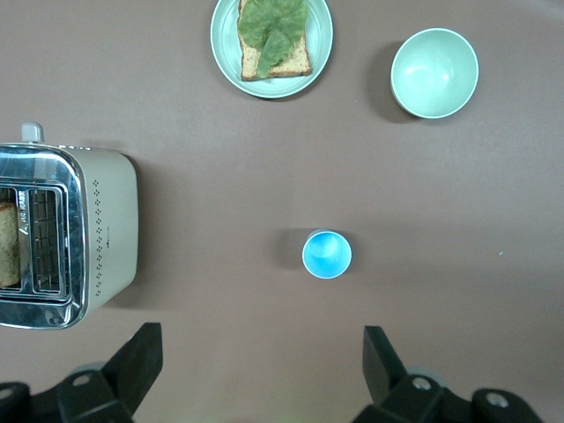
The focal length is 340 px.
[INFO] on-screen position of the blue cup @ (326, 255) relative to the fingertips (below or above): above
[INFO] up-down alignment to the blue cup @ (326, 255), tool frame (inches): down by 1.8
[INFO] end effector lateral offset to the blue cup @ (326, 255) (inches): right by 3.3
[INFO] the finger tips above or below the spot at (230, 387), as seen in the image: above
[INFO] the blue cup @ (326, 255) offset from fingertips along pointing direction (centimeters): 43.9
